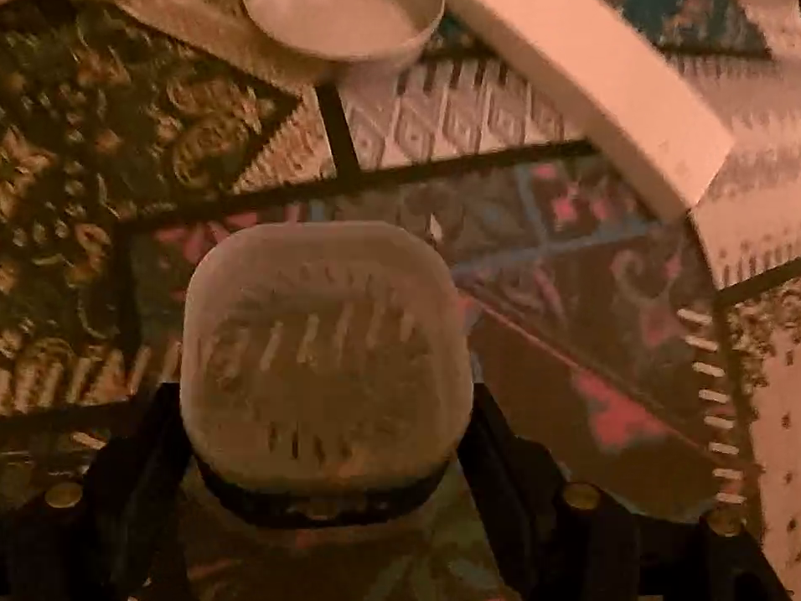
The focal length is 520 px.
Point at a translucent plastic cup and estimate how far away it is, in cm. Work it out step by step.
Location: (323, 349)
Opposite edges: (179, 377), (471, 368)
Size in the image = sqrt((471 - 179)**2 + (377 - 368)**2) = 292 px
Physical size ~ 5.6 cm
Distance = focal length * physical size / size in the image = 520 * 5.6 / 292 = 10.0 cm
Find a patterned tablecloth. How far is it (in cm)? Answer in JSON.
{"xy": [5, 193], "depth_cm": 15.4}
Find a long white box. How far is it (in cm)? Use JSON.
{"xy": [565, 47], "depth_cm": 15.8}
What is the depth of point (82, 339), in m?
0.141
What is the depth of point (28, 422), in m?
0.133
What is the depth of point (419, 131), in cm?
16.3
